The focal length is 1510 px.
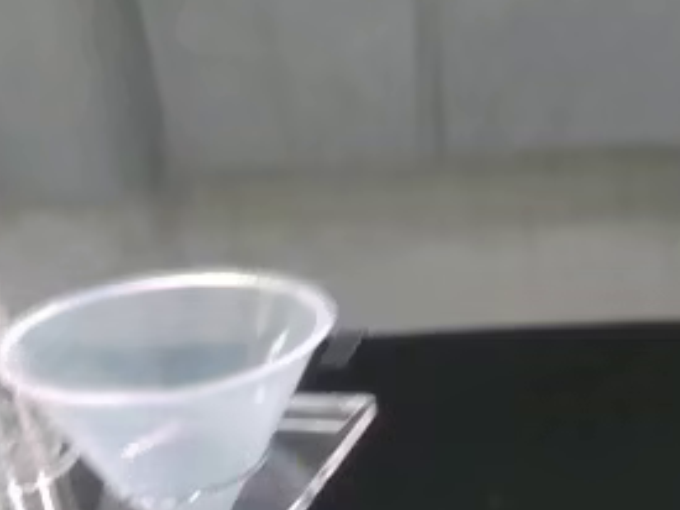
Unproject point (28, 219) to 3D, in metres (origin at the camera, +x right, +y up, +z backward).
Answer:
(-0.281, 0.033, -1.427)

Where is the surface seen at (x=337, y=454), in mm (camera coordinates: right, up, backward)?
(-1, -55, -421)

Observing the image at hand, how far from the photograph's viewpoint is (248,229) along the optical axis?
4.587 feet

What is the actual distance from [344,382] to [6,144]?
54.8 centimetres

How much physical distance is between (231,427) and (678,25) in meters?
0.817

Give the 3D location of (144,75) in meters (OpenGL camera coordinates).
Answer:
(-0.158, 0.147, -1.263)

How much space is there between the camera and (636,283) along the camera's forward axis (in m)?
1.318

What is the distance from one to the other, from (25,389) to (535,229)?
0.967m

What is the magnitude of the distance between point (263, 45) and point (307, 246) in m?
0.234

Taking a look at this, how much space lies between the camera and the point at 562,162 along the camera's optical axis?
1285 millimetres

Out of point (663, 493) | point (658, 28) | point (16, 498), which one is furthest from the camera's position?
point (658, 28)

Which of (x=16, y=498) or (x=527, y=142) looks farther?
(x=527, y=142)

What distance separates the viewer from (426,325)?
1400 millimetres

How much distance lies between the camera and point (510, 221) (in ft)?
4.350

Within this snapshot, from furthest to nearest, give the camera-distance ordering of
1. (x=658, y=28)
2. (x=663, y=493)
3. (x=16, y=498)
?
(x=658, y=28) → (x=663, y=493) → (x=16, y=498)

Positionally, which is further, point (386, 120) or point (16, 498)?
point (386, 120)

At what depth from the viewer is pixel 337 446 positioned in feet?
1.387

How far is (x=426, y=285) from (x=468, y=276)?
0.042 meters

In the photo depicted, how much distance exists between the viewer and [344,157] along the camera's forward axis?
1.246 m

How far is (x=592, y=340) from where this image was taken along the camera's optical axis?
876mm

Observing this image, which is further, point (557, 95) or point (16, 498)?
point (557, 95)

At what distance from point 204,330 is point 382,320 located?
971 mm

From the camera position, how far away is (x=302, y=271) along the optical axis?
1.407 meters
